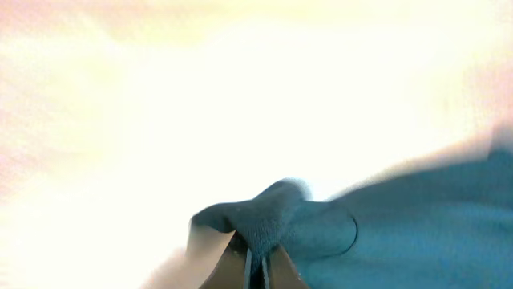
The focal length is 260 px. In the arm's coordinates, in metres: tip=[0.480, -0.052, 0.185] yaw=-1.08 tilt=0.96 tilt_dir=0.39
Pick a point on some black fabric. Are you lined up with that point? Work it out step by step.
Black fabric: at (415, 232)
Going straight down, the gripper lands at: (227, 268)
Gap right in the picture ≈ 0.228 m
Gap up in the picture ≈ 0.043 m
Picture right, in the arm's axes = (cos(yaw), sin(yaw)) = (cos(-1.08), sin(-1.08)) = (0.471, -0.882)
Picture up, in the arm's axes = (-sin(yaw), cos(yaw)) = (0.882, 0.471)
Move = gap right × picture right + gap up × picture up = 0.228 × (0.471, -0.882) + 0.043 × (0.882, 0.471) = (0.145, -0.181) m
New position = tip + move = (0.480, -0.052) + (0.145, -0.181) = (0.625, -0.233) m
Distance to move = √(0.145² + (-0.181)²) = 0.232 m
Lined up (within 0.02 m)? 0.232 ≥ 0.02, so no
